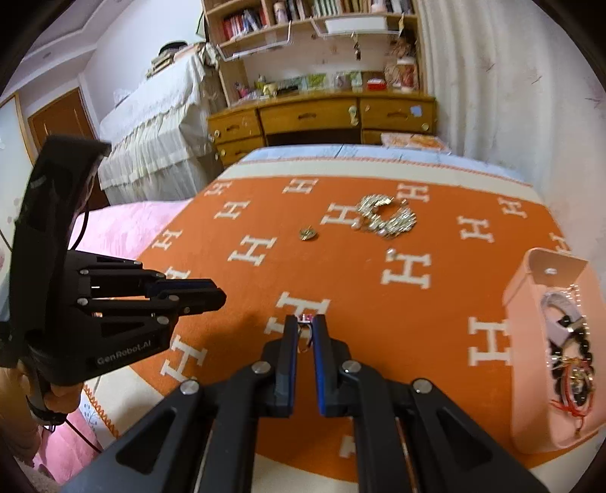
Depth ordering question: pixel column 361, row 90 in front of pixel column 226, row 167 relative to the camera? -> Yes
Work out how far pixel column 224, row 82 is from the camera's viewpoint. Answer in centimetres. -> That's 107.2 cm.
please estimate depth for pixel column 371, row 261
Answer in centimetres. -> It's about 22.6 cm away.
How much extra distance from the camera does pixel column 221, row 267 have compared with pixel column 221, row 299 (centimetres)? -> Pixel column 221, row 267 sits 8.7 cm further back.
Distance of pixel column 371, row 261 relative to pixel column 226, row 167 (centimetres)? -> ~130.9 cm
